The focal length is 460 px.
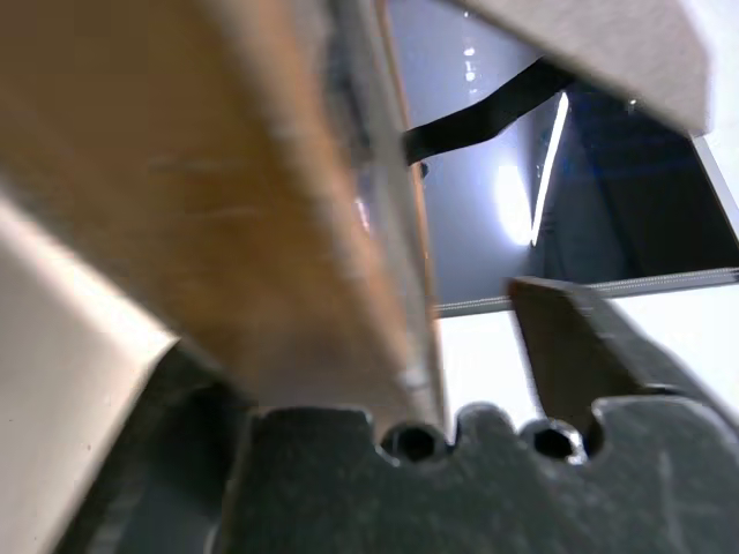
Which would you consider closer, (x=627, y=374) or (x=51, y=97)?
(x=51, y=97)

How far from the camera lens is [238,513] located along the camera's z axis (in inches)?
1.93

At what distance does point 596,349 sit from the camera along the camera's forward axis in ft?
0.234

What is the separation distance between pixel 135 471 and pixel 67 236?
0.106ft

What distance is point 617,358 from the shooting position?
0.226 ft

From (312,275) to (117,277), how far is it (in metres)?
0.027

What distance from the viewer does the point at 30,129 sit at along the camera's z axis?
0.047 metres

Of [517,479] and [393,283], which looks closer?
[517,479]

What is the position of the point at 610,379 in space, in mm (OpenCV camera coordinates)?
(38, 16, 70)

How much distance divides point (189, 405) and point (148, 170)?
3.7 centimetres

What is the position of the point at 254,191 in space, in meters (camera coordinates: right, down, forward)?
(-0.012, -0.010, 0.051)

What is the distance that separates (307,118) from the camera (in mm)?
49

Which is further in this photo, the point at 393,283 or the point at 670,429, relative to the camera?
the point at 393,283

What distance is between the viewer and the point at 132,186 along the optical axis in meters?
0.051

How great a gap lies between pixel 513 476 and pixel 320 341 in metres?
0.032

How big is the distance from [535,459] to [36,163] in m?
0.067

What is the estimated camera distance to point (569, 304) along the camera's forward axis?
0.080 meters

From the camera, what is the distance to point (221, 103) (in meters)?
0.045

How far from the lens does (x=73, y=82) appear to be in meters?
0.043

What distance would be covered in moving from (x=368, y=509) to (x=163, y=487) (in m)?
0.031

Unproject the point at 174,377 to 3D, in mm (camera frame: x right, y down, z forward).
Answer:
(-30, 16, 72)
